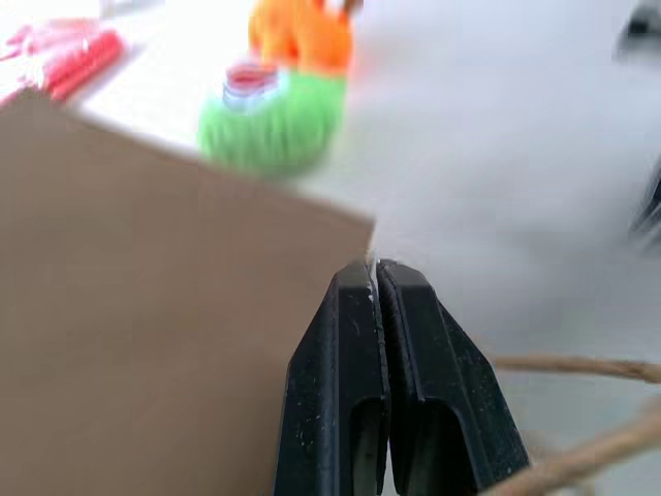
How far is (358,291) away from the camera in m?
0.074

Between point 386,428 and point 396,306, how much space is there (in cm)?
2.0

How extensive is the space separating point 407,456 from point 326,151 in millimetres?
228

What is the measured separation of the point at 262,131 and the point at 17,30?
1.242 ft

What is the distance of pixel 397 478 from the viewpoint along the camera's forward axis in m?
0.064

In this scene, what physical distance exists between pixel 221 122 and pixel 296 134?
44 millimetres

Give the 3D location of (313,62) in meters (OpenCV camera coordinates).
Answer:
(-0.011, -0.136, 0.295)

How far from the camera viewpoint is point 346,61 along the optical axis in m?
0.307

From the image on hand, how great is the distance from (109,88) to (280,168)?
0.708 feet

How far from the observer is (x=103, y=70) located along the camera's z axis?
0.382 meters

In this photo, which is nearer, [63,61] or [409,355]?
[409,355]

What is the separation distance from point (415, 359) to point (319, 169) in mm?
210

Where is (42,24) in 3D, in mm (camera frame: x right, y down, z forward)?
(-305, -240, 431)

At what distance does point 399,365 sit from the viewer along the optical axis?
6.2cm

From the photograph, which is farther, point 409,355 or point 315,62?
point 315,62

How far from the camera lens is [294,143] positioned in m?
0.245

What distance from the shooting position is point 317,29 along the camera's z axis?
0.295m

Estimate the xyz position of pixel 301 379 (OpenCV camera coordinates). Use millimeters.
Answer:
(-4, 20, 63)

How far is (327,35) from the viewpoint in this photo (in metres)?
0.297

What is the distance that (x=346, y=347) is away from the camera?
0.063 m
